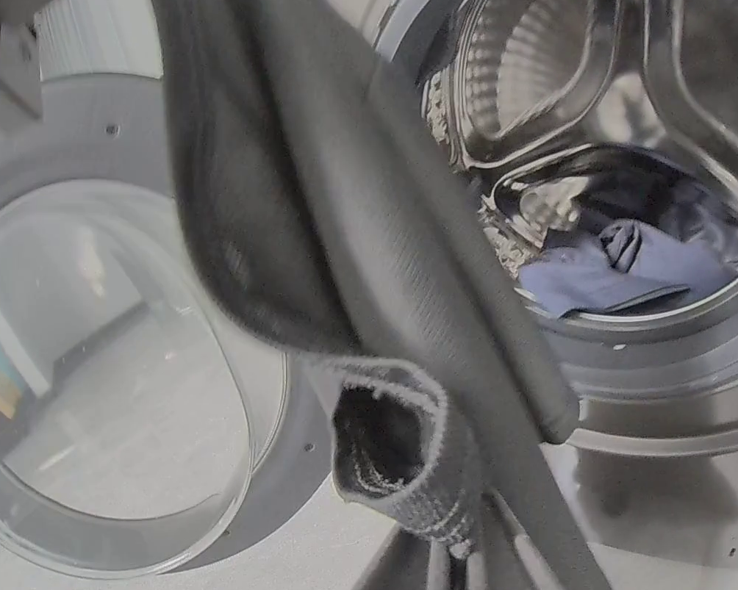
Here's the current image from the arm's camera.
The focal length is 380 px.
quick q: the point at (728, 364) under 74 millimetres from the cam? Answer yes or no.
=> No.
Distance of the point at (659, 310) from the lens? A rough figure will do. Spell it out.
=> Two hundred seventy-four millimetres.
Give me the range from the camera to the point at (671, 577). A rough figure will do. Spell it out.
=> Two hundred ninety-six millimetres.
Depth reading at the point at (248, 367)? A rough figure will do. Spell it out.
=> Two hundred eighty-two millimetres.
